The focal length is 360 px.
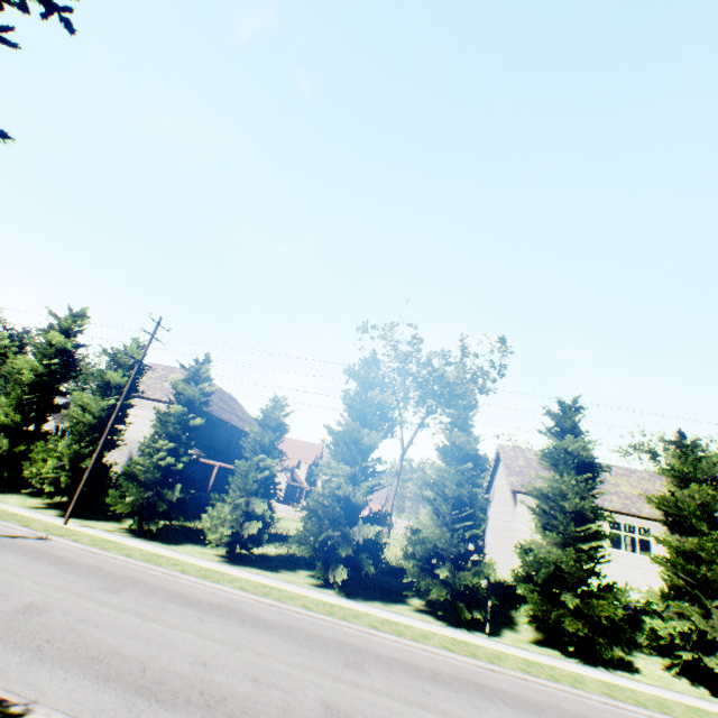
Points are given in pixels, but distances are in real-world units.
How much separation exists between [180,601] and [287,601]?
4.04 metres

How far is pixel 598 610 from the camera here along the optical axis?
14984 millimetres

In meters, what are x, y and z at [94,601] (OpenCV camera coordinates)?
(-7.61, 7.00, 10.34)

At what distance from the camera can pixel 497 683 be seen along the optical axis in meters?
11.1

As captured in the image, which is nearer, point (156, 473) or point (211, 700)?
point (211, 700)

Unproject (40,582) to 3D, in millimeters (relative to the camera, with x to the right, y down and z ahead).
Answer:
(-9565, 6731, 10797)

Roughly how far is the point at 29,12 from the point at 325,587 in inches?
808

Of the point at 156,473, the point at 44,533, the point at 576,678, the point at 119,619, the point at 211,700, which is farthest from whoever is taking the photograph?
the point at 156,473

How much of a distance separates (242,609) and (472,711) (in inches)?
300

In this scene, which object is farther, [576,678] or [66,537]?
[66,537]

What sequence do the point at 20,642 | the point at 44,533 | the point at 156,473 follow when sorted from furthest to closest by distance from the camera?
the point at 156,473 → the point at 44,533 → the point at 20,642

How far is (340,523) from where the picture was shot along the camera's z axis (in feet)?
60.6

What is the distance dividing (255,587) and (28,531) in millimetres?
10349

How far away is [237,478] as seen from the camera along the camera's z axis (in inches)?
750

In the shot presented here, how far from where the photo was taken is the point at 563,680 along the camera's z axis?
484 inches

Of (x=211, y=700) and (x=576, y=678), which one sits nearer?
(x=211, y=700)

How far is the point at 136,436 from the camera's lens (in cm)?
2917

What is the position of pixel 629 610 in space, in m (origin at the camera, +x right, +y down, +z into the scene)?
(17.94, 16.67, 23.77)

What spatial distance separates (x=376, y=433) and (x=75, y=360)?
21.8m

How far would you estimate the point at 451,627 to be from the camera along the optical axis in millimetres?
15430

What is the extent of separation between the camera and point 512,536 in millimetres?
26859

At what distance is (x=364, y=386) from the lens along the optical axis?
21.2 metres

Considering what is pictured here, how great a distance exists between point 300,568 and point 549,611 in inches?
500
